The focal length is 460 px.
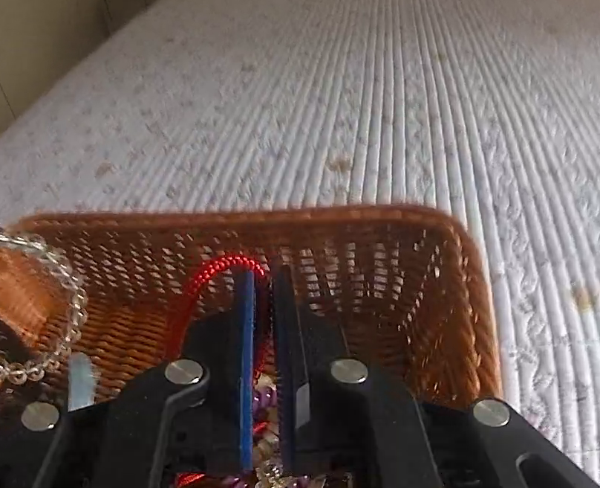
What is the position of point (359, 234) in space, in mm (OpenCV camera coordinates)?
(30, -4, 231)

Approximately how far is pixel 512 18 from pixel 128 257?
1.959 ft

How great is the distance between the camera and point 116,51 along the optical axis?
2.094 ft

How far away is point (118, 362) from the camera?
24.7cm

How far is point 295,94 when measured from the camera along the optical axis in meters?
0.460

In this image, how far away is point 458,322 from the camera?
0.622ft

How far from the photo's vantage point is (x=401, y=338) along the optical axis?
0.793 feet

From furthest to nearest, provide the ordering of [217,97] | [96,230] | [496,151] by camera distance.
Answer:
1. [217,97]
2. [496,151]
3. [96,230]

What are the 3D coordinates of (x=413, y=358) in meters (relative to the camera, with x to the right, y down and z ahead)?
(0.059, 0.060, 0.230)

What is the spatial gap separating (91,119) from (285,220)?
0.375m

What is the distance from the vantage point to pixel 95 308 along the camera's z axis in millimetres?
280

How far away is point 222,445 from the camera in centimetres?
7.4

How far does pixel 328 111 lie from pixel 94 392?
12.72 inches

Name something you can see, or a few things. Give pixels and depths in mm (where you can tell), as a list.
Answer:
- red cord bracelet (214, 268)
- orange wicker basket (444, 284): 211 mm
- purple coil (258, 485): 171 mm

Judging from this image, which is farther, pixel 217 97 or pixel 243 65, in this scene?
pixel 243 65

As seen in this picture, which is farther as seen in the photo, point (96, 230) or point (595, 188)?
point (595, 188)

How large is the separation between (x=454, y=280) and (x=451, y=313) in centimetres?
1.5

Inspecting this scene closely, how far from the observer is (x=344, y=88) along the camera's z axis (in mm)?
458
